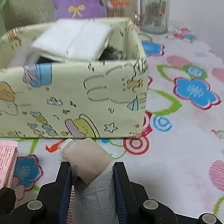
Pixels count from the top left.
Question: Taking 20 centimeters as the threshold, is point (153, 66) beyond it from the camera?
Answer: yes

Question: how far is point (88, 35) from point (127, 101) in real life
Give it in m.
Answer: Roughly 0.102 meters in a straight line.

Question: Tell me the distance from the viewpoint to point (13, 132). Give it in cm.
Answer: 20.9 centimeters.

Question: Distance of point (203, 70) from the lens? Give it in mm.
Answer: It's 343 millimeters away.

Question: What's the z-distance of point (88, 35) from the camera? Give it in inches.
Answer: Point (88, 35) sits about 8.7 inches away.

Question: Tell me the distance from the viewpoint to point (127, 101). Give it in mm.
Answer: 181 millimeters.

